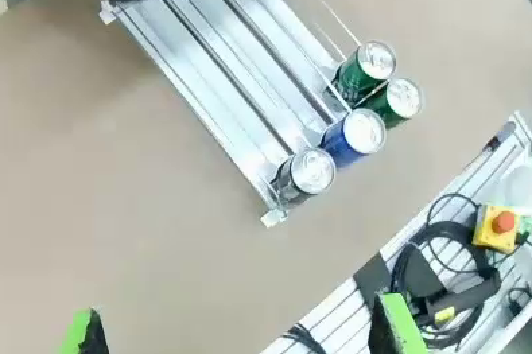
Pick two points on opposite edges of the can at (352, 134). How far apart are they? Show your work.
Physical size ≈ 4.8 cm
Opposite edges: (342, 120), (367, 155)
Size in pixels = √((367 - 342)² + (155 - 120)²) = 43 px
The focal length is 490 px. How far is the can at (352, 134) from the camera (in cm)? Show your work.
Depth = focal length × physical size / size in pixels = 490 × 4.8 / 43 = 54.7 cm
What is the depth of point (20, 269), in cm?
59.8
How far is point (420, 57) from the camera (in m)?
0.710
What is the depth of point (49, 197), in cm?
61.6
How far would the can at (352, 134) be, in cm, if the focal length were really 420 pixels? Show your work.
Depth = focal length × physical size / size in pixels = 420 × 4.8 / 43 = 46.9 cm
